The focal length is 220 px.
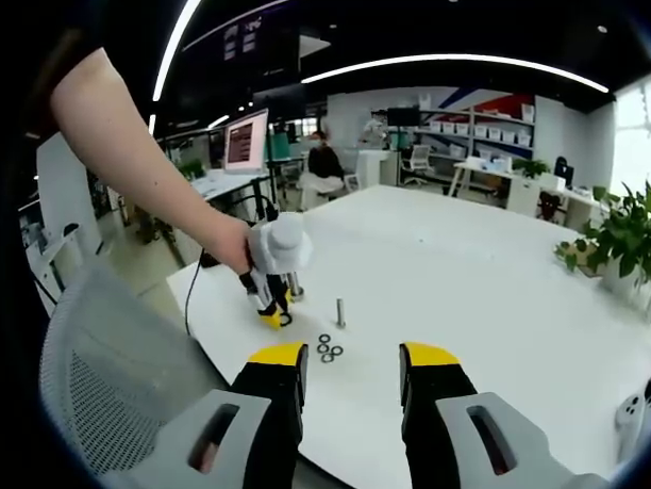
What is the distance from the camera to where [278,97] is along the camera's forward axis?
5.214 feet

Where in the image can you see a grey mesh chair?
[105,385]

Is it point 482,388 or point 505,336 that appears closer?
point 482,388

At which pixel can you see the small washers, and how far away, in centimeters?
(324, 347), 32.0 centimeters

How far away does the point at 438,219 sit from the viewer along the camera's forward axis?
2.435ft

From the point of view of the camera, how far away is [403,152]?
386.7cm

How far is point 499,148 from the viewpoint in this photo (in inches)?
131.77

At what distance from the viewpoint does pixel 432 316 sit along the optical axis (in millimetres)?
348

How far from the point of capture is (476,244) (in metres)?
0.56

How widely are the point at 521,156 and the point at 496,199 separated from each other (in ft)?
5.15

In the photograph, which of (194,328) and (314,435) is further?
(194,328)

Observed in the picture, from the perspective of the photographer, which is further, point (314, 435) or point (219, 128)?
point (219, 128)

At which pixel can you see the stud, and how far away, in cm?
(294,283), 41.5 cm

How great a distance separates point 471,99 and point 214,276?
5590 mm

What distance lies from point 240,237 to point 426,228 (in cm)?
59.4

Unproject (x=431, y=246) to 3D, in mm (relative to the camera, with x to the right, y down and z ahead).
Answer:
(289, 6, 570)

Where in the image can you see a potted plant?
[628, 241]

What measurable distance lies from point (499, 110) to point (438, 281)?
17.109 feet

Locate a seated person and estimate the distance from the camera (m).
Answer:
(327,166), 2.578 m

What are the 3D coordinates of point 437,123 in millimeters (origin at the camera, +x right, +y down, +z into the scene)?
(2493, -2786, 4121)

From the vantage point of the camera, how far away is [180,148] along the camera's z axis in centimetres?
427.0

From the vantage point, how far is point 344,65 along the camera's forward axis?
11.826ft

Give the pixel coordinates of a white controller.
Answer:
(637, 412)
